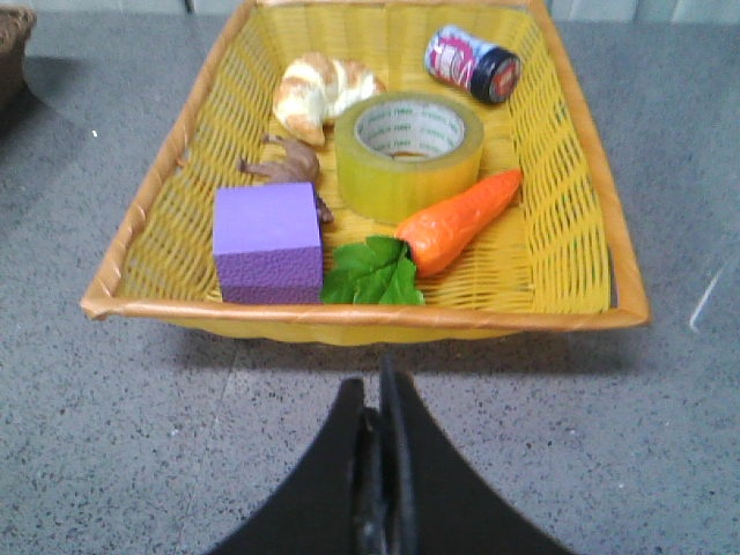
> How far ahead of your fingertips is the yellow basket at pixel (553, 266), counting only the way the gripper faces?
23.8 centimetres
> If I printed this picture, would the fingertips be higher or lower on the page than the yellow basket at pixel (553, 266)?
Lower
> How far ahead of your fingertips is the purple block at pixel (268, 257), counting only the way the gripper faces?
20.0 centimetres
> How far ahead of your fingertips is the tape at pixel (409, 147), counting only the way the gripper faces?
38.1 centimetres
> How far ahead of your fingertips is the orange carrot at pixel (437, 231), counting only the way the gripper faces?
24.3 centimetres
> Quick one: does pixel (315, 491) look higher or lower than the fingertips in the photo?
Lower
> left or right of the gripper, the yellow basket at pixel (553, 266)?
Right
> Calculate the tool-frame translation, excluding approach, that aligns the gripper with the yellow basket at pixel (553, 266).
11.2 centimetres to the right, 5.6 centimetres down
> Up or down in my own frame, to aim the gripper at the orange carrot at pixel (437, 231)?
Down
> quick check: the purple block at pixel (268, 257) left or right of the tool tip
Left
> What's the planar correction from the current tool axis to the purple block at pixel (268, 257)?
5.9 centimetres to the left, 3.7 centimetres down
